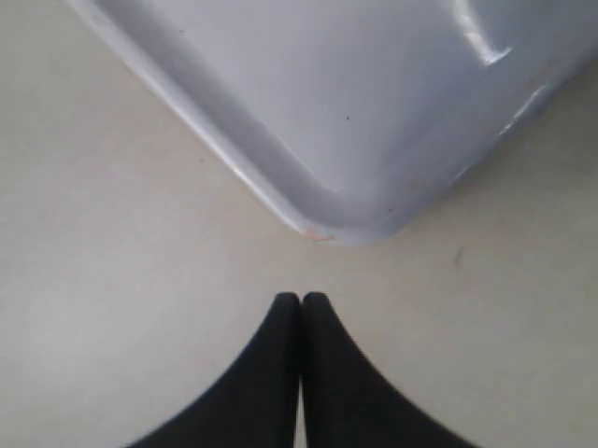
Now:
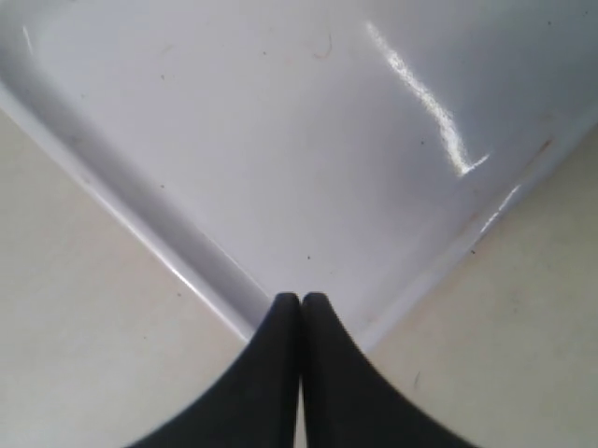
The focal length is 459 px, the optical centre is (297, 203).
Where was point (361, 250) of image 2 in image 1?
[407, 111]
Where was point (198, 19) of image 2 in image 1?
out of view
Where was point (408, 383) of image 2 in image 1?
[452, 259]
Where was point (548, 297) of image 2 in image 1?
out of view
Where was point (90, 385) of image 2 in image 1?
[113, 254]
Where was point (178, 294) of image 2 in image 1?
[202, 160]
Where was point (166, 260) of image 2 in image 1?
[186, 120]
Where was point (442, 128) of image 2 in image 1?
out of view
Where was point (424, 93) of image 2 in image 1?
out of view
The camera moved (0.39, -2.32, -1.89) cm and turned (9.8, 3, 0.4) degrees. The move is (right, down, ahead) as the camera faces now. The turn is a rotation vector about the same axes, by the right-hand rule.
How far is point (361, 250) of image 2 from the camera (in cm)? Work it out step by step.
In image 1: (407, 111)
Lens distortion: small
With the camera's turn undone = (407, 111) rotated by (-9.8, -3, -0.4) degrees = (380, 191)
Disparity in y = 191 - 250 = -59 px
Pixels from centre = 191 - 203 = -12 px
Depth = (focal length · move down - pixels from centre · move ahead) / disparity = (459 · (-2.32) - (-12) · (-1.89)) / (-59) = (-1064.88 - 22.68) / (-59) = -1087.56 / (-59) = 18.4 cm
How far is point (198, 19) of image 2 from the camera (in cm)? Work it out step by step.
In image 1: out of view, so can't triangulate
Depth by eye ≈ 17.9 cm
